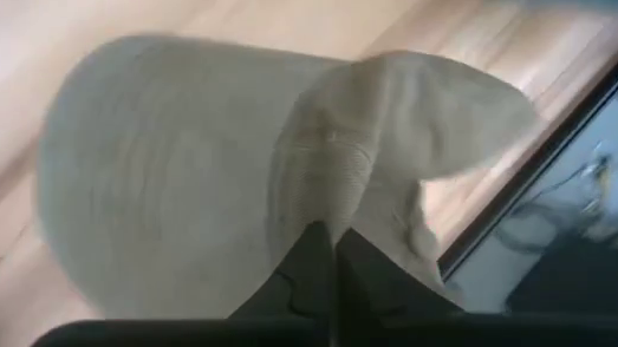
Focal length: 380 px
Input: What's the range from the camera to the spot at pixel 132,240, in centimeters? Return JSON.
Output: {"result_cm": 24.6}
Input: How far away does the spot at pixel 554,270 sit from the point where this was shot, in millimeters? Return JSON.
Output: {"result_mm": 2243}
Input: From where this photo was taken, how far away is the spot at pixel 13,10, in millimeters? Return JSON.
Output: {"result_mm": 225}
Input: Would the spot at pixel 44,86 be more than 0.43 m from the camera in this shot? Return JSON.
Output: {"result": false}
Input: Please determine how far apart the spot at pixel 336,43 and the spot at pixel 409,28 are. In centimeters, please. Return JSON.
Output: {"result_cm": 8.3}
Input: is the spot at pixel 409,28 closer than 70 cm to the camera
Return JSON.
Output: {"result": true}
